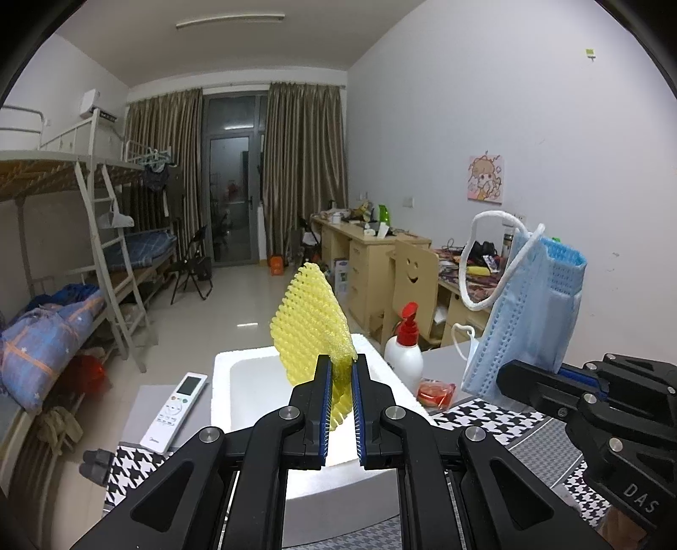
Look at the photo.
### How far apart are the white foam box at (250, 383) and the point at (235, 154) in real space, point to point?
382.8 centimetres

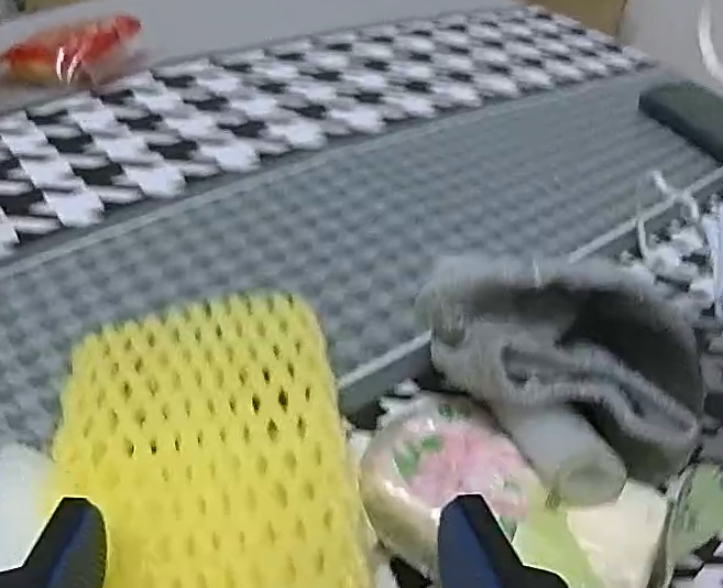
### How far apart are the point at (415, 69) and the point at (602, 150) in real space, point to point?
11.9 centimetres

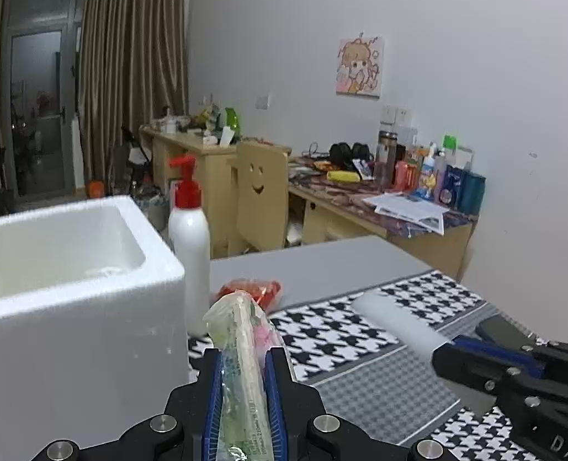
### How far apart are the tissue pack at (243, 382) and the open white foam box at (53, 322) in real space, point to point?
11.4 centimetres

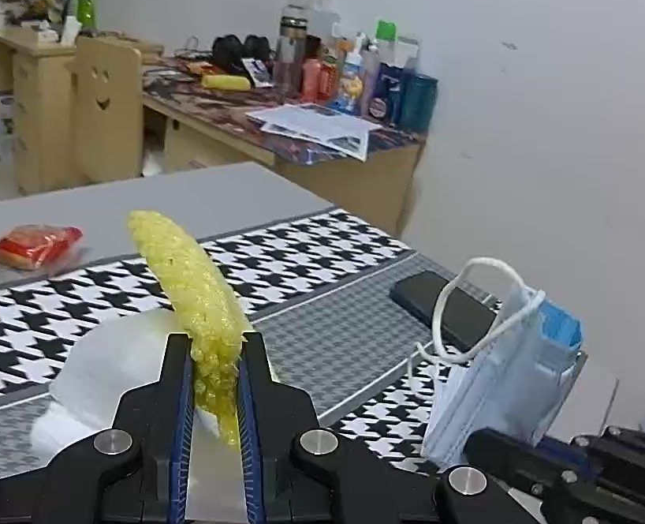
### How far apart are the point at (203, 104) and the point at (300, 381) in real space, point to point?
80.5 centimetres

